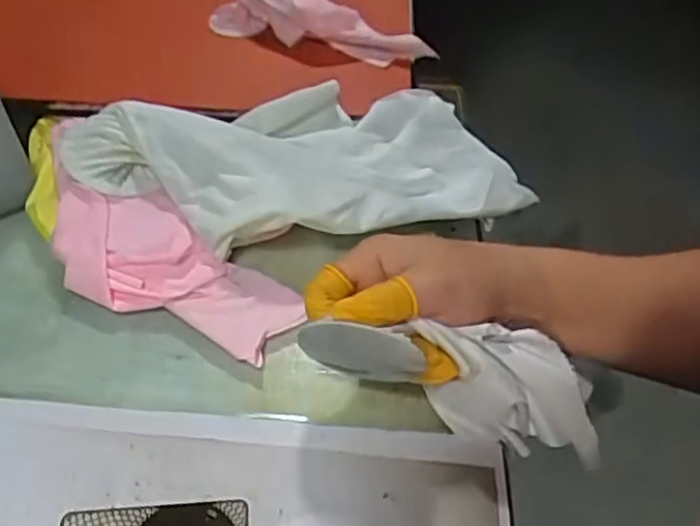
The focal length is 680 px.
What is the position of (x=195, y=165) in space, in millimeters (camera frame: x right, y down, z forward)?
(-100, -63, 432)

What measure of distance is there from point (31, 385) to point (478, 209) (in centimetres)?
29.2

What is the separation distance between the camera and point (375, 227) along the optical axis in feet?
1.386

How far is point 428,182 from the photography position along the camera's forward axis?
1.522 ft

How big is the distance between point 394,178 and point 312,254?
0.075 m

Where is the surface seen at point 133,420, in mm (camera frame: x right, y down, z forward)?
(-112, 82, 344)

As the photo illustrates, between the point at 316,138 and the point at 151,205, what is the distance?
0.120 metres

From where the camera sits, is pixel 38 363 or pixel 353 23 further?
pixel 353 23

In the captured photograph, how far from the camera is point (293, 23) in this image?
552 mm

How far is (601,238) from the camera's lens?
1.787 m

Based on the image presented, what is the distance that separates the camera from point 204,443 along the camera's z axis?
13.23 inches

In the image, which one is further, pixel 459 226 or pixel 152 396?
pixel 459 226

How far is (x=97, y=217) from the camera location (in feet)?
1.380

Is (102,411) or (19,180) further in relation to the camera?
(19,180)

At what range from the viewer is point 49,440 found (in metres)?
0.333

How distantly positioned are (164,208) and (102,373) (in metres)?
0.119

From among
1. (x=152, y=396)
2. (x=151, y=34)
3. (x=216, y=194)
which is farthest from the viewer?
(x=151, y=34)

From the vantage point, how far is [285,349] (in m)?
0.380

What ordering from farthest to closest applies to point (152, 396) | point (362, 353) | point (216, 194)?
1. point (216, 194)
2. point (152, 396)
3. point (362, 353)

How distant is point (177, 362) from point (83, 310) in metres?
0.073

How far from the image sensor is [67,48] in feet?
1.971

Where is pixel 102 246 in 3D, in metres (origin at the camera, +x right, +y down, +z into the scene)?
(-0.152, -0.010, 0.407)

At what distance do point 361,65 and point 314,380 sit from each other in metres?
0.273
